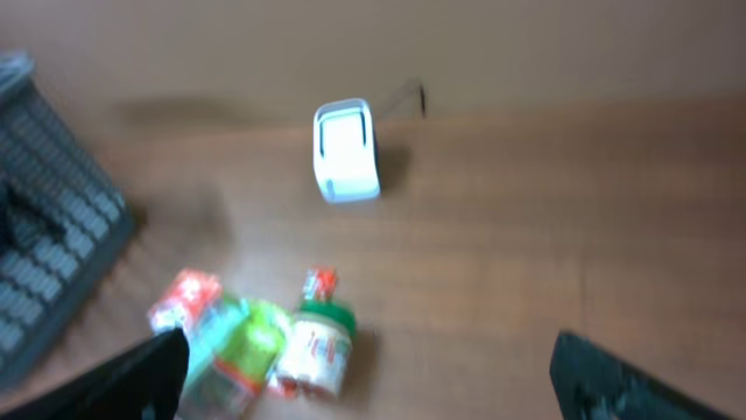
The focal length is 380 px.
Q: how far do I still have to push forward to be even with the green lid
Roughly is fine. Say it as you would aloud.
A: twenty-three centimetres
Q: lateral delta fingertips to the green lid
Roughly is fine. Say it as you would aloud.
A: left by four centimetres
